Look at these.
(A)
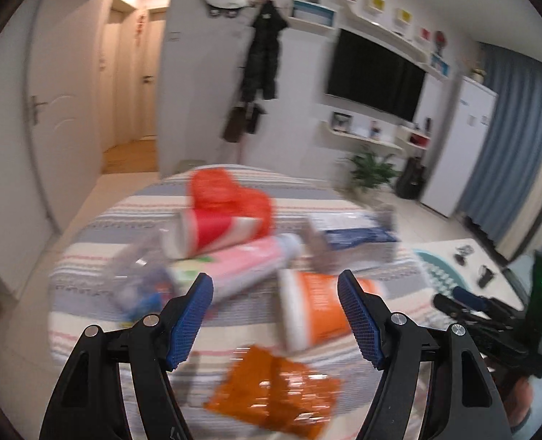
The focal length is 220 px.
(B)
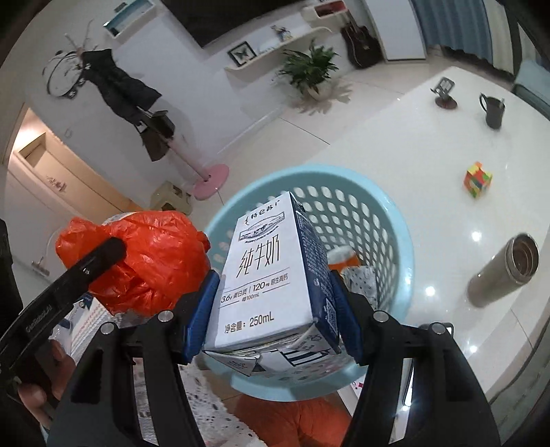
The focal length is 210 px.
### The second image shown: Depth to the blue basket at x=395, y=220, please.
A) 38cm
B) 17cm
B)

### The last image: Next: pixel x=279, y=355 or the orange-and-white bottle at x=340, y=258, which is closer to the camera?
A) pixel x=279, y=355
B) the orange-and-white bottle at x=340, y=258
A)

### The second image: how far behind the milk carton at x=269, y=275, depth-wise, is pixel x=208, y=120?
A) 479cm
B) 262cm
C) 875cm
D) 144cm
D)

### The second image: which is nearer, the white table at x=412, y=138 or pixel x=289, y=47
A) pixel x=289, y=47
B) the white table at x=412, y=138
B)

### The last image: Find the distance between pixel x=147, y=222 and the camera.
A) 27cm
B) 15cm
B)

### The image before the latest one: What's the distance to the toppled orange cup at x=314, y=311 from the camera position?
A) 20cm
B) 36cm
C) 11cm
A)

